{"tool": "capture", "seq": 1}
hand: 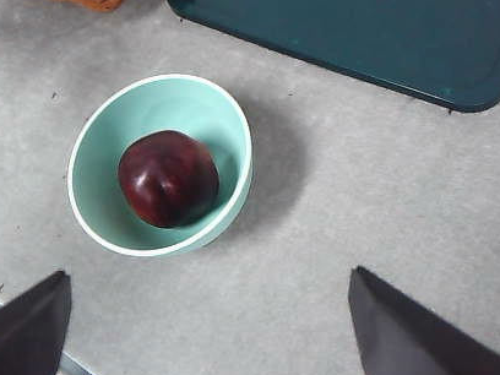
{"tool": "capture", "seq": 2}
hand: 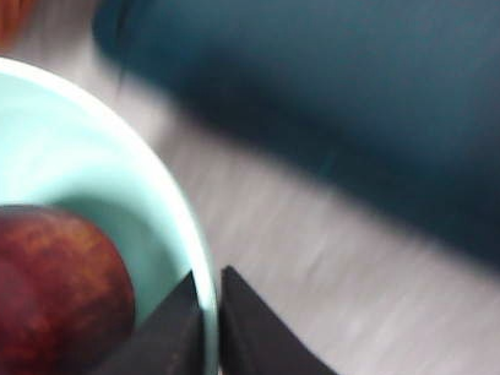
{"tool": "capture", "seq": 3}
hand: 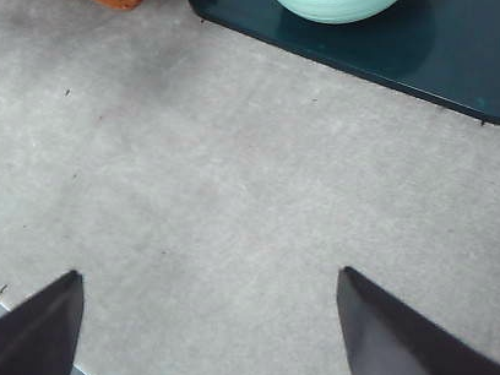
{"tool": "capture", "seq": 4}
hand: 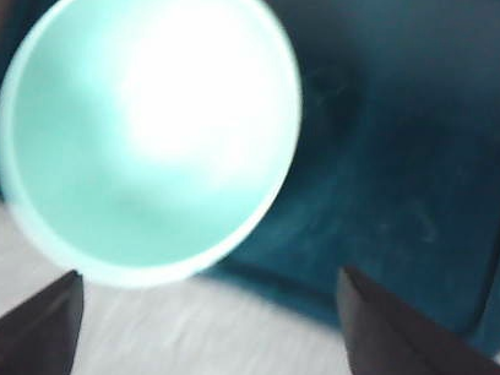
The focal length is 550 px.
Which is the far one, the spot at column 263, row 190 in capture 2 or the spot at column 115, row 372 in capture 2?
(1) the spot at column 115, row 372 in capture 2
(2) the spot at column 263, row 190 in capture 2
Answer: 2
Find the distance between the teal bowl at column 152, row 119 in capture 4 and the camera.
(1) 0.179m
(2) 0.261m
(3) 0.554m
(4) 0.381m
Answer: 2
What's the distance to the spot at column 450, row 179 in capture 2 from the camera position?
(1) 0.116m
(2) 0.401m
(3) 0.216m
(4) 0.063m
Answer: 3
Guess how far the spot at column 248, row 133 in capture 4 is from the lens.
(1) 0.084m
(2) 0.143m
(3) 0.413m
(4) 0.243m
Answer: 4
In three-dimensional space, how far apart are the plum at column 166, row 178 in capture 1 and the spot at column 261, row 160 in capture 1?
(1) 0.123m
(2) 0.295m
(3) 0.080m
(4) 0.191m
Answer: 3
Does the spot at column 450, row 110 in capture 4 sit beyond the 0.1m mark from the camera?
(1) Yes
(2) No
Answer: 1
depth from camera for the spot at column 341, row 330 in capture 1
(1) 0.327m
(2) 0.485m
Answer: 1
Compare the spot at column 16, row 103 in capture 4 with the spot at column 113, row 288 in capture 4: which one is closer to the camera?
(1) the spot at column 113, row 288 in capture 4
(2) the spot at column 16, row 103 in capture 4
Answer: 2
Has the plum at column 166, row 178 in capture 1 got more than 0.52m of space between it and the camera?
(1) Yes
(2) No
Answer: 2
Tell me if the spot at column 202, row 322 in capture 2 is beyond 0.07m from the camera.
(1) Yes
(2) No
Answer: 1
